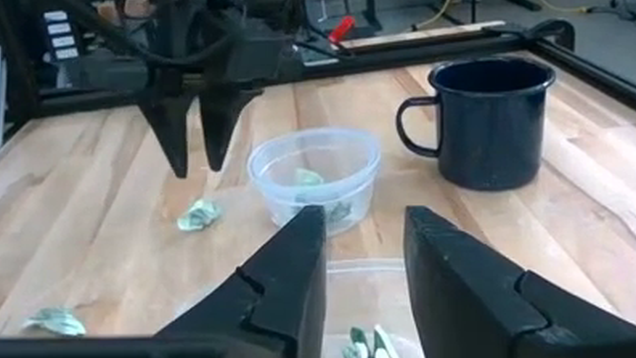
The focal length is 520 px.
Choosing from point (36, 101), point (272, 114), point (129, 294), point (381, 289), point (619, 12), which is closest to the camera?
point (381, 289)

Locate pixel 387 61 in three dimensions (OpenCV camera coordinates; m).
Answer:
(0.104, -0.174, 0.765)

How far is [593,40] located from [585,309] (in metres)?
3.663

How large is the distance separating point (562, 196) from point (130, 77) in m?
0.339

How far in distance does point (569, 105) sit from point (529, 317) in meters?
0.577

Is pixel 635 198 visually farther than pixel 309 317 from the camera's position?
Yes

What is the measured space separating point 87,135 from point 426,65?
473mm

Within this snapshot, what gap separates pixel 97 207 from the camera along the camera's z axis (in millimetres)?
494

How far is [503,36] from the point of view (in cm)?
77.3

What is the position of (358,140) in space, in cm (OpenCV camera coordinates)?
(3.4, -3.2, 43.4)

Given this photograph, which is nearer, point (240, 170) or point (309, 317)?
point (309, 317)

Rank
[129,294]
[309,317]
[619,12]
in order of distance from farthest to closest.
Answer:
[619,12]
[129,294]
[309,317]

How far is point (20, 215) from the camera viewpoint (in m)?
0.499

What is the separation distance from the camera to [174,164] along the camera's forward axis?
41.8 cm

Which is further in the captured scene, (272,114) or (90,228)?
(272,114)

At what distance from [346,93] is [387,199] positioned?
271 millimetres

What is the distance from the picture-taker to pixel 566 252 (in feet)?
1.175

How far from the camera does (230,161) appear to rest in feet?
1.800

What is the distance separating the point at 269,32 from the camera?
0.365 metres

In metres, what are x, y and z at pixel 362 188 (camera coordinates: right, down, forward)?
(0.033, 0.007, 0.390)

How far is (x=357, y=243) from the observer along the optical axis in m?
0.397

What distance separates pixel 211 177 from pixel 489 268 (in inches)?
18.34

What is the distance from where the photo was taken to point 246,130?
0.619 metres
